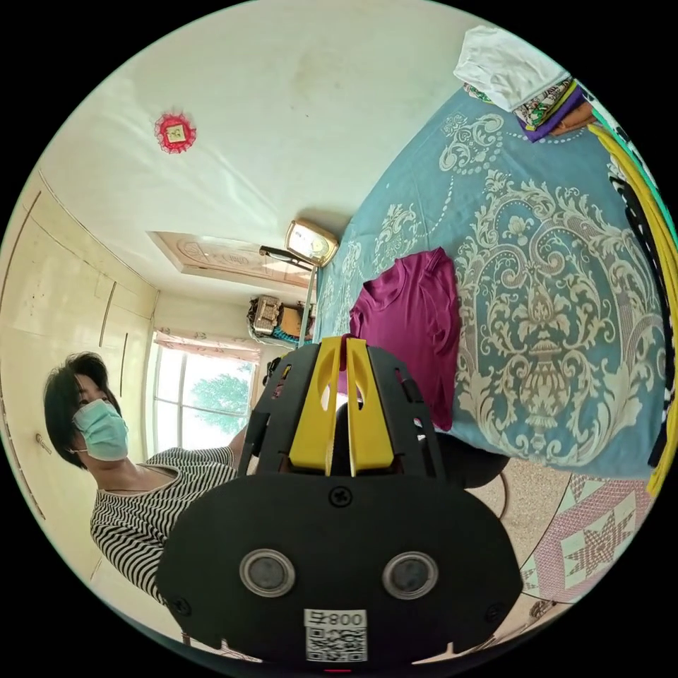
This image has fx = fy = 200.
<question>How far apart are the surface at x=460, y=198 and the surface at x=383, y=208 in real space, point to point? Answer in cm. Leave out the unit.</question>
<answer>60.4</answer>
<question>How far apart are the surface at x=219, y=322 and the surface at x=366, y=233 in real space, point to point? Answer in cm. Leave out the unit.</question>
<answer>433.9</answer>
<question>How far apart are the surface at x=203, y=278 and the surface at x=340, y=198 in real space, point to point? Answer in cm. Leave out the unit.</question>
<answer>312.3</answer>
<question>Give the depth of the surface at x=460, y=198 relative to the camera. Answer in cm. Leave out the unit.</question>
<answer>43.3</answer>
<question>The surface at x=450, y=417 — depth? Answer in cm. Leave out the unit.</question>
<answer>39.2</answer>
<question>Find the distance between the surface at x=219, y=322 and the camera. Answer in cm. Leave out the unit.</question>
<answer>418.2</answer>
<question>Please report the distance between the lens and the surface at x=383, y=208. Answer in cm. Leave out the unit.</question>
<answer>93.3</answer>
